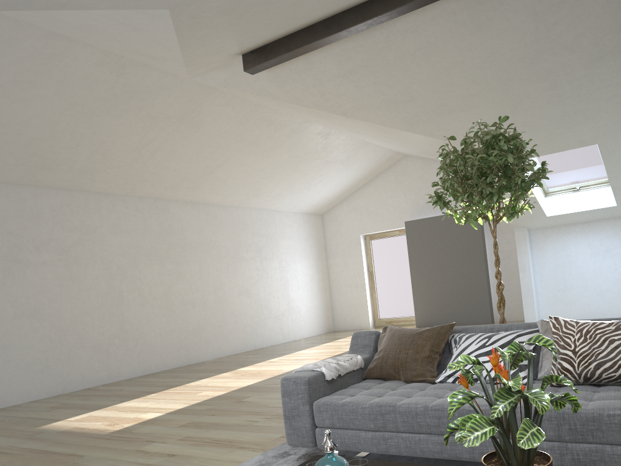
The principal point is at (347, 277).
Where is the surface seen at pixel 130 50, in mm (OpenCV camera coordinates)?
(-2072, -2171, 5137)

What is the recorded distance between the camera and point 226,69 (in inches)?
245

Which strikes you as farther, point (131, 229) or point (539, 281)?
point (539, 281)

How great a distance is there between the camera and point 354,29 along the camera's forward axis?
205 inches

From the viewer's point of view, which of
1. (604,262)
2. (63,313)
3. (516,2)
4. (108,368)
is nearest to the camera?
(516,2)

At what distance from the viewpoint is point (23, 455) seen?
4092 mm

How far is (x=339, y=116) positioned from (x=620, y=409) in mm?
5642

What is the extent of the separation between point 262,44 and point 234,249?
5076 millimetres

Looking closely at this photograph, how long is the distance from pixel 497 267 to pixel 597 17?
3069mm

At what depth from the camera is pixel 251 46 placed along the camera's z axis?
554 cm

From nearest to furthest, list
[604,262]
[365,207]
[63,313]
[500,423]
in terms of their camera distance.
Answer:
[500,423], [63,313], [604,262], [365,207]

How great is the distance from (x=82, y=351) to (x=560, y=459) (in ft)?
22.6

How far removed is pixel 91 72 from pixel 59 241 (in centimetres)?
262

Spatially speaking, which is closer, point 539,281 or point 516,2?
point 516,2

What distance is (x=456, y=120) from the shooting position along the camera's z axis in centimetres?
673

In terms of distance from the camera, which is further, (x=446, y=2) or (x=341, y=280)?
(x=341, y=280)

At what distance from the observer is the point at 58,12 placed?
13.3 ft

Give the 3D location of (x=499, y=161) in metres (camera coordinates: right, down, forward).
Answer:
(0.92, -0.71, 3.28)

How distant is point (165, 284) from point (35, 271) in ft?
6.80

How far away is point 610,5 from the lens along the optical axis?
16.1 feet

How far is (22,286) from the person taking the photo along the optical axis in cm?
685

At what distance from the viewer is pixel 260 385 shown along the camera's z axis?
6112 mm

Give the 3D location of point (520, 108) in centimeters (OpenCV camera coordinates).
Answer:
(205, -201, 639)
